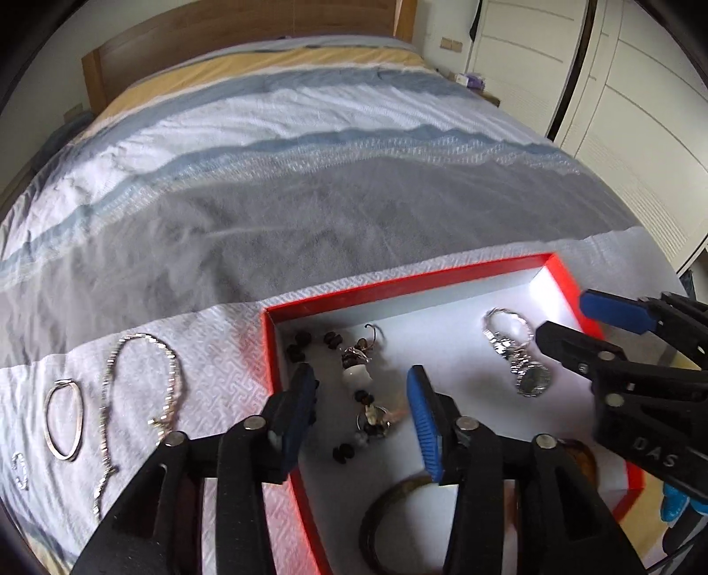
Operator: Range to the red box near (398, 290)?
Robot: About 0.151 m.
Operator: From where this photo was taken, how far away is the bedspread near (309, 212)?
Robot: About 0.219 m.
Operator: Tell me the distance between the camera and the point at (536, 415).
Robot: About 0.141 m.
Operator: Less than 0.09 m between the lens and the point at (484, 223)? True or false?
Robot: False.
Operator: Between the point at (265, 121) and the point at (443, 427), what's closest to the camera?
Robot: The point at (443, 427).
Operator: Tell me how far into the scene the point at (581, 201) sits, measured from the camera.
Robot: About 0.303 m.
